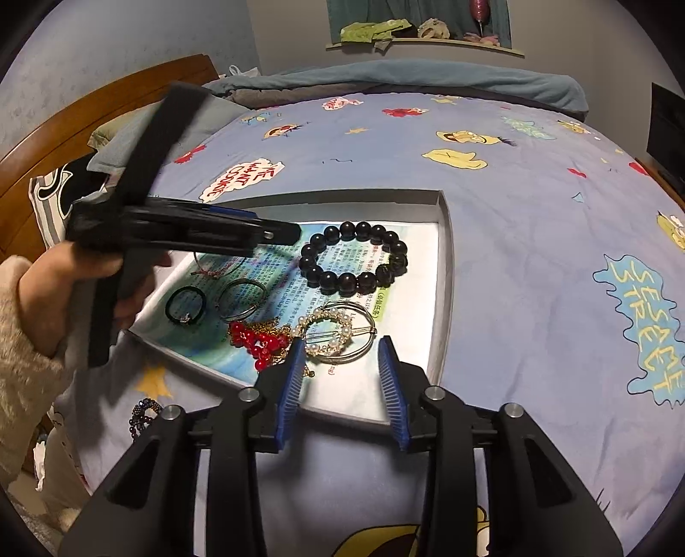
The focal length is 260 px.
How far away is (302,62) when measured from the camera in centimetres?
169.1

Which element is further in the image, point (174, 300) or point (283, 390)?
point (174, 300)

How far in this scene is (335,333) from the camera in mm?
169

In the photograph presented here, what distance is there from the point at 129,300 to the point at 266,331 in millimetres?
107

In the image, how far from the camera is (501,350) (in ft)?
0.44

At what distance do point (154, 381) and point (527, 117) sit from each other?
979 mm

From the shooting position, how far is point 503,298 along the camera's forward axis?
0.520 ft

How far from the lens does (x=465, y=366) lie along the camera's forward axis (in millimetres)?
133

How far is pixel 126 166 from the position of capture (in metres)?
0.10

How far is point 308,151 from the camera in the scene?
46.2 cm

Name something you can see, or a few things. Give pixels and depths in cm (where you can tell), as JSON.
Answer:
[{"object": "black hair tie", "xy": [186, 306]}, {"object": "black bead bracelet", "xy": [353, 257]}, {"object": "pearl ring hair clip", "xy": [334, 332]}, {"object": "dark bead bracelet", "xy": [144, 418]}, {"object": "blue cartoon-print bedsheet", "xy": [514, 206], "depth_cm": 23.1}, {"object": "metal hoop", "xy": [242, 298]}]

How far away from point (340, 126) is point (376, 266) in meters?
0.52

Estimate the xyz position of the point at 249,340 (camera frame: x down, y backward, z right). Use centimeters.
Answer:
(4.2, -17.6, -6.3)

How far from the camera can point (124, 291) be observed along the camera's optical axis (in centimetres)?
13.6

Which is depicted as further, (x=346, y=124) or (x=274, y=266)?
(x=346, y=124)

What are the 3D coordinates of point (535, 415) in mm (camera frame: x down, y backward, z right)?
(73, -99, 107)

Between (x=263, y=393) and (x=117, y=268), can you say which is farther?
(x=117, y=268)

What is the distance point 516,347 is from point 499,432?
9.6 centimetres
